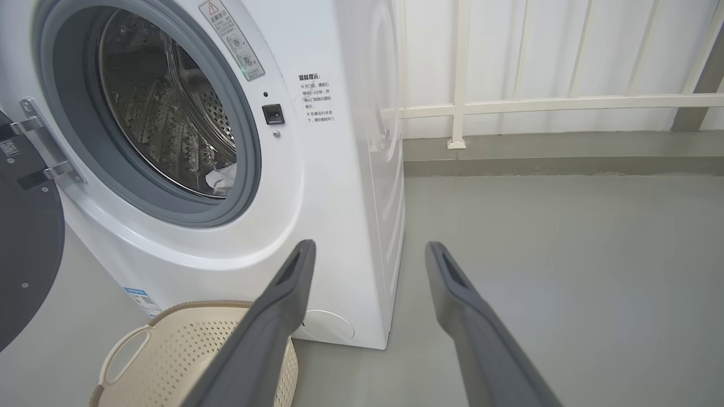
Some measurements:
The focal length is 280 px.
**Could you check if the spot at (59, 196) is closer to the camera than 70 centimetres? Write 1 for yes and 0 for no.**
1

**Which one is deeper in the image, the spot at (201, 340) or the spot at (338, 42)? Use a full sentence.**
Between the spot at (338, 42) and the spot at (201, 340), the more distant from the lens is the spot at (201, 340).

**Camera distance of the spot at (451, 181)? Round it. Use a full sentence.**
The spot at (451, 181) appears at a camera distance of 105 centimetres.

